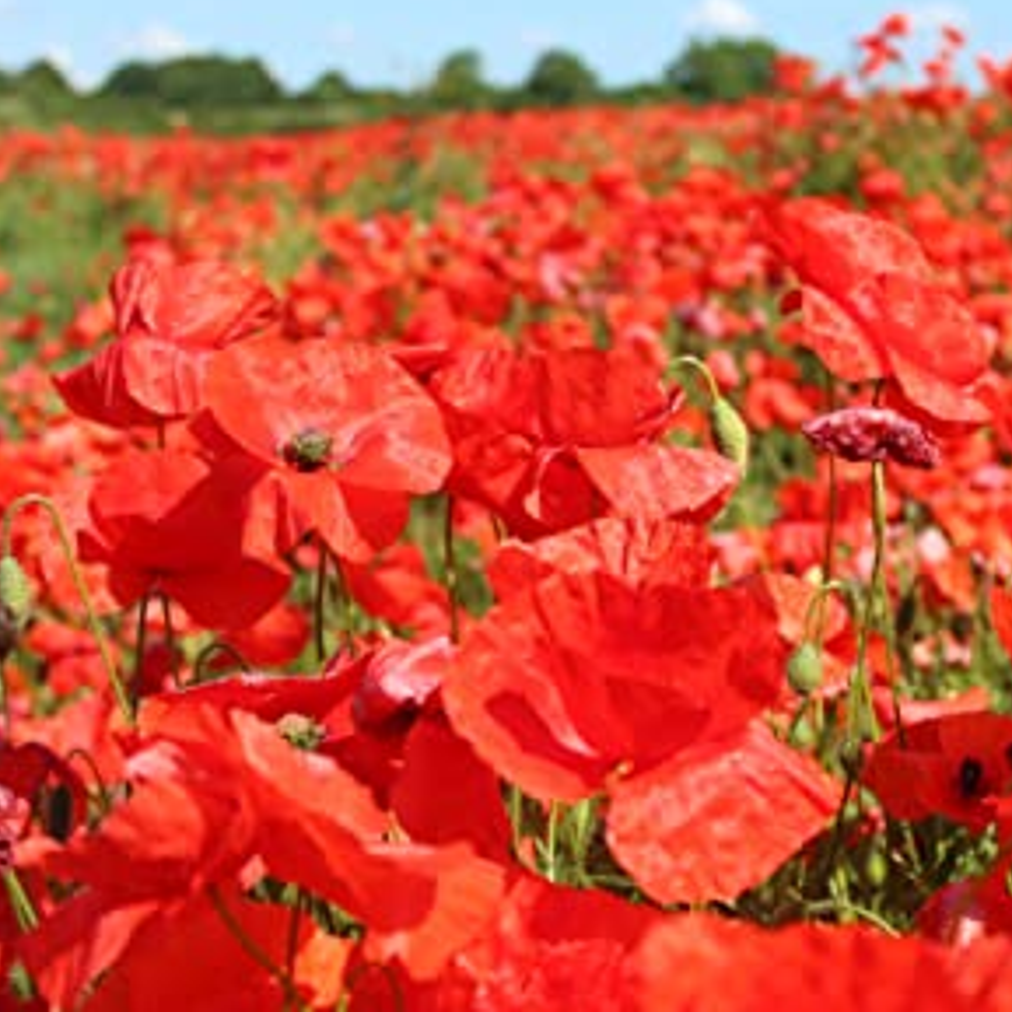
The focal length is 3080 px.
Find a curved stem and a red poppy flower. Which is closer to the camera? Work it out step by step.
Curved stem: pixel (78, 586), depth ≈ 64.9 cm
Red poppy flower: pixel (236, 824), depth ≈ 51.1 cm
Comparison: 51.1 < 64.9
Closer to the camera: red poppy flower
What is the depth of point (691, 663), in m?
0.533
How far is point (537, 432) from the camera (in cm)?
65.6
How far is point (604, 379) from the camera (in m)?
0.644
